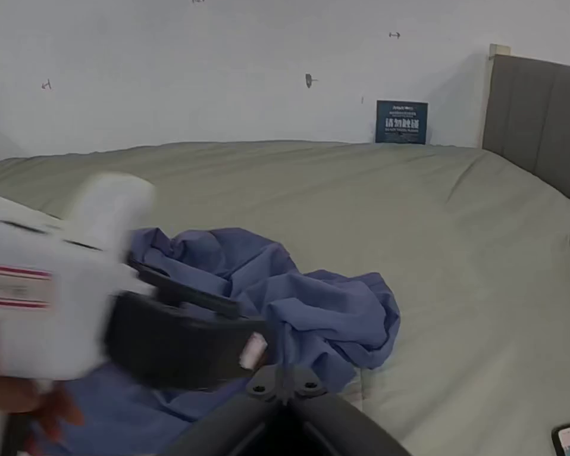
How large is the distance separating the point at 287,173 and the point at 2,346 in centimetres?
68.7

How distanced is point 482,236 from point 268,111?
78.3 cm

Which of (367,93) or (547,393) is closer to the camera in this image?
(547,393)

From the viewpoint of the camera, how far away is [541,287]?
0.368 m

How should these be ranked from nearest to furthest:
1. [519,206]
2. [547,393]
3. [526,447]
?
[526,447], [547,393], [519,206]

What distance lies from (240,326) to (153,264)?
28.0 cm

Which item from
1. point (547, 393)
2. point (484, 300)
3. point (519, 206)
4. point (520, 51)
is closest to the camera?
point (547, 393)

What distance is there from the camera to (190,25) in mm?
913

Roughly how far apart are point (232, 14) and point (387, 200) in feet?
2.473

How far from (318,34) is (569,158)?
0.771 metres

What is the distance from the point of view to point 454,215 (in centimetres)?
54.4

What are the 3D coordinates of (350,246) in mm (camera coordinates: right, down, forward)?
(96, 27, 489)

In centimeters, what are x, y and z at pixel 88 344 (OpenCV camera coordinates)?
(-8.1, 4.8, 11.9)

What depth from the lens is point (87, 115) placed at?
3.471ft

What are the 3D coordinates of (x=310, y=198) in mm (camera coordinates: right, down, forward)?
(47, -55, 627)

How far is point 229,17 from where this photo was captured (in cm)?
90.1

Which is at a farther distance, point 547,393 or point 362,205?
point 362,205

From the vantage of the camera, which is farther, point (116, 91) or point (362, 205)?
point (116, 91)

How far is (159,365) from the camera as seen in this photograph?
131 mm

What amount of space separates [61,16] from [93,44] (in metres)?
0.188

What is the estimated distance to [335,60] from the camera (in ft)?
3.149

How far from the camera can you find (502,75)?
785 mm

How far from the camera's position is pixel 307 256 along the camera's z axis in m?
0.472
